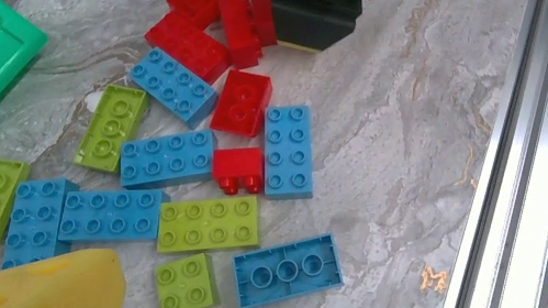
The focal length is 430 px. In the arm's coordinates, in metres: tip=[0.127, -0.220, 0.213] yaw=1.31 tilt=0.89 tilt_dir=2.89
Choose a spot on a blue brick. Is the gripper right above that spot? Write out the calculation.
Blue brick: pixel (274, 274)
Where the gripper would land: (340, 304)
Offset right in the image ≈ -0.042 m
Offset up in the image ≈ 0.017 m
Image right, in the arm's axes = (cos(yaw), sin(yaw)) = (cos(1.31), sin(1.31)) = (0.258, 0.966)
Image up, in the arm's axes = (-sin(yaw), cos(yaw)) = (-0.966, 0.258)
Move = offset right * image right + offset up * image up = -0.042 * (0.258, 0.966) + 0.017 * (-0.966, 0.258) = (-0.027, -0.036) m
New position = tip + move = (0.127, -0.220) + (-0.027, -0.036) = (0.100, -0.256) m
Length of the move = sqrt((-0.027)^2 + (-0.036)^2) = 0.045 m
Lined up (within 0.02 m)? 0.045 >= 0.02, so no
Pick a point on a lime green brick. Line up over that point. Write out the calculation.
Lime green brick: pixel (225, 222)
Where the gripper would land: (340, 304)
Offset right in the image ≈ -0.074 m
Offset up in the image ≈ 0.049 m
Image right, in the arm's axes = (cos(yaw), sin(yaw)) = (cos(1.31), sin(1.31)) = (0.258, 0.966)
Image up, in the arm's axes = (-sin(yaw), cos(yaw)) = (-0.966, 0.258)
Move = offset right * image right + offset up * image up = -0.074 * (0.258, 0.966) + 0.049 * (-0.966, 0.258) = (-0.066, -0.059) m
New position = tip + move = (0.127, -0.220) + (-0.066, -0.059) = (0.061, -0.279) m
Length of the move = sqrt((-0.066)^2 + (-0.059)^2) = 0.089 m
Lined up to begin with (within 0.02 m)? 0.089 >= 0.02, so no
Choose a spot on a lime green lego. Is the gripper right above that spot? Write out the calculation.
Lime green lego: pixel (122, 106)
Where the gripper would land: (340, 304)
Offset right in the image ≈ -0.164 m
Offset up in the image ≈ 0.136 m
Image right, in the arm's axes = (cos(yaw), sin(yaw)) = (cos(1.31), sin(1.31)) = (0.258, 0.966)
Image up, in the arm's axes = (-sin(yaw), cos(yaw)) = (-0.966, 0.258)
Move = offset right * image right + offset up * image up = -0.164 * (0.258, 0.966) + 0.136 * (-0.966, 0.258) = (-0.174, -0.123) m
New position = tip + move = (0.127, -0.220) + (-0.174, -0.123) = (-0.047, -0.343) m
Length of the move = sqrt((-0.174)^2 + (-0.123)^2) = 0.213 m
Lined up (within 0.02 m)? 0.213 >= 0.02, so no
